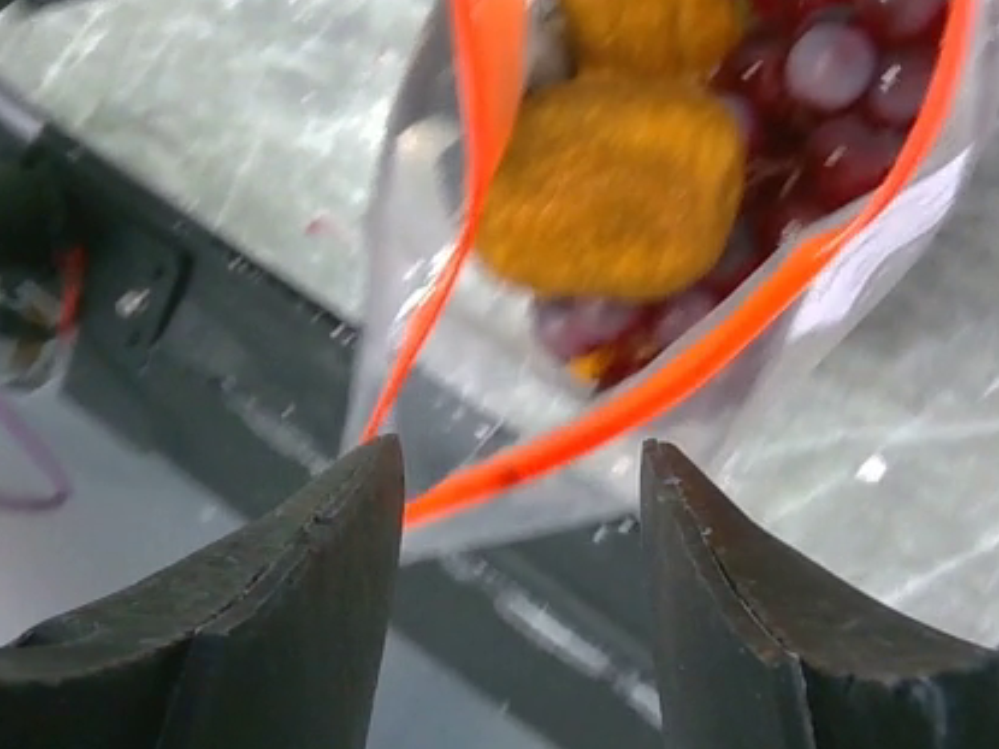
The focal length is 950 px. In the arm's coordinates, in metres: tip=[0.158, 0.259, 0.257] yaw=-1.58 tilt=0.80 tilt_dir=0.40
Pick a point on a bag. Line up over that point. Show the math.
Bag: pixel (711, 114)
Going straight down, the gripper lands at: (780, 302)
Offset right in the picture ≈ 0.006 m (as if seen from straight overhead; perspective puts the point's pixel left of the landing spot)
Offset up in the picture ≈ 0.060 m
Picture right, in the arm's axes = (cos(yaw), sin(yaw)) = (cos(-1.58), sin(-1.58)) = (-0.009, -1.000)
Picture up, in the arm's axes = (-sin(yaw), cos(yaw)) = (1.000, -0.009)
Move = offset right × picture right + offset up × picture up = 0.006 × (-0.009, -1.000) + 0.060 × (1.000, -0.009) = (0.060, -0.007) m
Target = tip + move = (0.158, 0.259) + (0.060, -0.007) = (0.218, 0.252) m
Length of the move = √(0.060² + (-0.007)²) = 0.060 m
Lined up to begin with (within 0.02 m)? 0.060 ≥ 0.02, so no
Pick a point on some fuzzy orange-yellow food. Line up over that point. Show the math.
Fuzzy orange-yellow food: pixel (619, 179)
Going straight down, the gripper lands at: (780, 302)
Offset right in the picture ≈ -0.011 m
Offset up in the picture ≈ 0.045 m
Picture right, in the arm's axes = (cos(yaw), sin(yaw)) = (cos(-1.58), sin(-1.58)) = (-0.009, -1.000)
Picture up, in the arm's axes = (-sin(yaw), cos(yaw)) = (1.000, -0.009)
Move = offset right × picture right + offset up × picture up = -0.011 × (-0.009, -1.000) + 0.045 × (1.000, -0.009) = (0.045, 0.011) m
Target = tip + move = (0.158, 0.259) + (0.045, 0.011) = (0.203, 0.270) m
Length of the move = √(0.045² + 0.011²) = 0.046 m
Lined up to begin with (within 0.02 m)? 0.046 ≥ 0.02, so no
